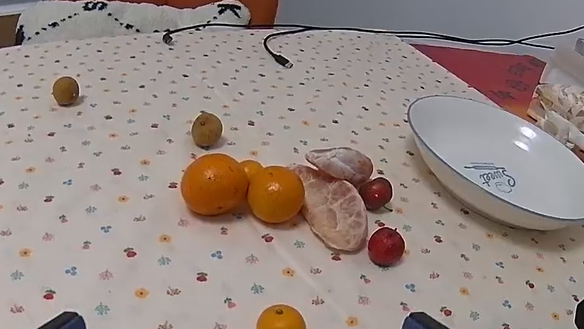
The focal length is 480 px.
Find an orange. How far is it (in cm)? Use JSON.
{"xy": [213, 186], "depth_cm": 30.7}
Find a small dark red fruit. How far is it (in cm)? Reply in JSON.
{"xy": [385, 248], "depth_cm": 30.3}
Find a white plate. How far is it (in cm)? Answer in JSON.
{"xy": [503, 166], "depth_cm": 44.1}
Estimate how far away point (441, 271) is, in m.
0.312
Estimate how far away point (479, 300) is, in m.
0.294
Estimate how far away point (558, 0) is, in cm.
86.9
